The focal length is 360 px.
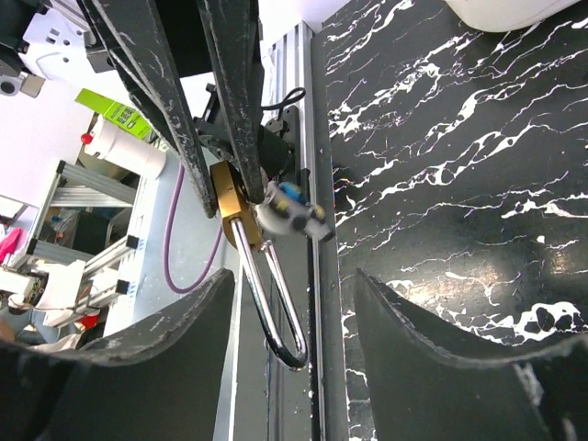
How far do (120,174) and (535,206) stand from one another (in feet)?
10.471

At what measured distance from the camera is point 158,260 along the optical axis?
72.0 centimetres

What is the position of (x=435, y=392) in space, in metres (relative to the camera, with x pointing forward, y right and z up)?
(0.066, 0.026, -0.031)

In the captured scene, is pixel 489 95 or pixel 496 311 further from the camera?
pixel 489 95

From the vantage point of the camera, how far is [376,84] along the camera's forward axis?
471mm

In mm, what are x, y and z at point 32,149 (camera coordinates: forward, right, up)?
(2020, -1505, 427)

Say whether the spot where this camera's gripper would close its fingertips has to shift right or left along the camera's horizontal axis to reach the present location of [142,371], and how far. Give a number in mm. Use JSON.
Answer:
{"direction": "left", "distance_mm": 25}

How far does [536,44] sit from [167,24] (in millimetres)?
353

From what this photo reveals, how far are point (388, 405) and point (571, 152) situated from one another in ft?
0.963

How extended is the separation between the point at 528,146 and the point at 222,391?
0.440 meters

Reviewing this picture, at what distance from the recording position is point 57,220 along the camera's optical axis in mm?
2559

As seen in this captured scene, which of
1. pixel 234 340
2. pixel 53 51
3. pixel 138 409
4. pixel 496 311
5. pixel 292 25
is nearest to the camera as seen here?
pixel 138 409

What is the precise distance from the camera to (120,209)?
104.14 inches

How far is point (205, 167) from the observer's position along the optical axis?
4.96 inches

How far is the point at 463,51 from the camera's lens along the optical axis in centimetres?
39.5

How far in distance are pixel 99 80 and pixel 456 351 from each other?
44.7 cm

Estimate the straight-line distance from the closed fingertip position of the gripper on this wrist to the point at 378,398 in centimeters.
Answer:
5.9

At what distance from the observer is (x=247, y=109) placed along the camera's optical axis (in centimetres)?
12.3

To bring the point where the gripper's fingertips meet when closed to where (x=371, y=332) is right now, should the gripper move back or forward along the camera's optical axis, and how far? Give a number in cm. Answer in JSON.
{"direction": "back", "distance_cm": 3.1}

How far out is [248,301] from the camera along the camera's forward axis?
0.485 metres

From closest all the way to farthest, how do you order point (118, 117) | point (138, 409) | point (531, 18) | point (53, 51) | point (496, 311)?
point (138, 409)
point (496, 311)
point (531, 18)
point (53, 51)
point (118, 117)

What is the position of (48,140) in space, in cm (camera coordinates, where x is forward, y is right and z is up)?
(210.3, -147.5, 49.8)

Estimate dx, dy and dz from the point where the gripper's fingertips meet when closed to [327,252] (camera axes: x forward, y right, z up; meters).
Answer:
(0.280, 0.037, -0.014)

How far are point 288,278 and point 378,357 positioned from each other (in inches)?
13.61

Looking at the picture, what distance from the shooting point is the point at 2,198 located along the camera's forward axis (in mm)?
1850

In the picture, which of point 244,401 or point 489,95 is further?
point 244,401

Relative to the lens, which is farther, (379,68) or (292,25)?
(292,25)
